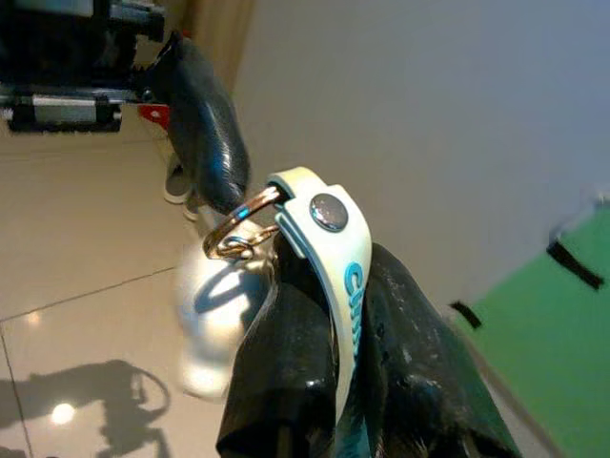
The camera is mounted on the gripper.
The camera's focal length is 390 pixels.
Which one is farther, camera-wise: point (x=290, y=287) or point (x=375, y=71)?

point (x=375, y=71)

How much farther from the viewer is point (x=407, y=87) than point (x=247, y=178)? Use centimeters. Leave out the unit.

39.9

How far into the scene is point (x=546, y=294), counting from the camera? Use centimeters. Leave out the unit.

42.7

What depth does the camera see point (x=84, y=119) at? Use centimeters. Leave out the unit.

14.1

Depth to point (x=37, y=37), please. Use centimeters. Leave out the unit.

11.7

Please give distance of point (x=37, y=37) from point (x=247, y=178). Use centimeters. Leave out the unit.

7.8

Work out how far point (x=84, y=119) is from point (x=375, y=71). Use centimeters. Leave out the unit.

48.7

